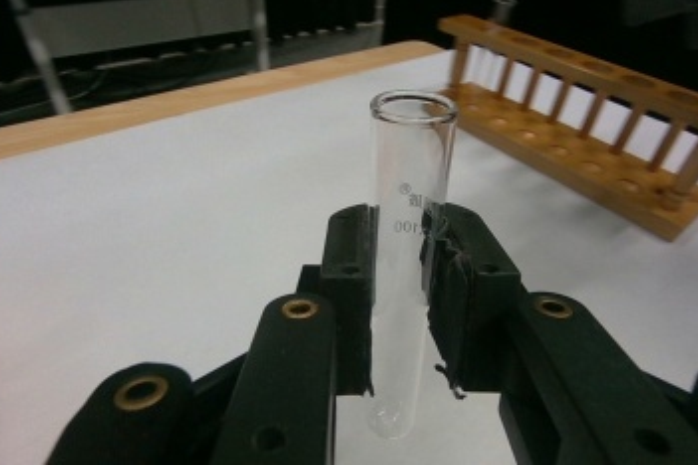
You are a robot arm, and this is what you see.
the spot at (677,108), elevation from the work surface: 8 centimeters
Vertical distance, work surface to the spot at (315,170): 0 centimeters
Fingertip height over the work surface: 11 centimeters
